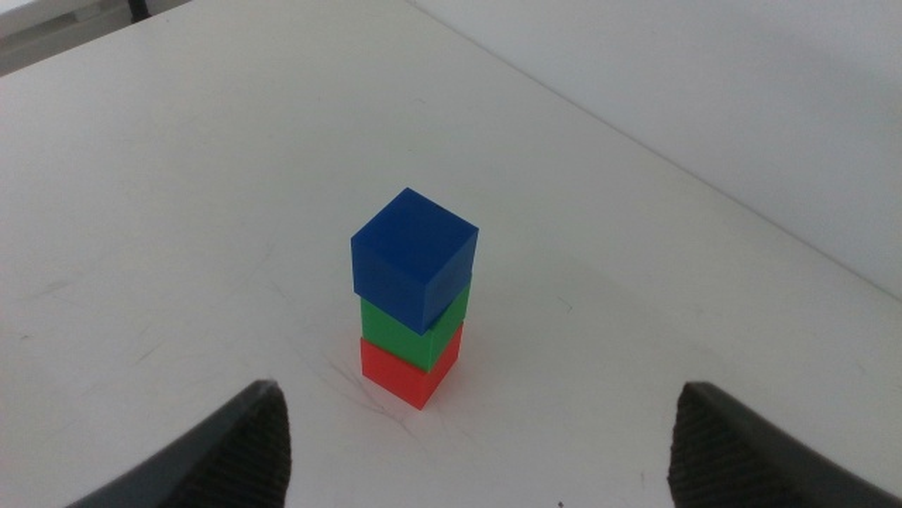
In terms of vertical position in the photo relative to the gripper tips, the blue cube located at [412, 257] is further up.
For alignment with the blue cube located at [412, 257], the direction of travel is left.
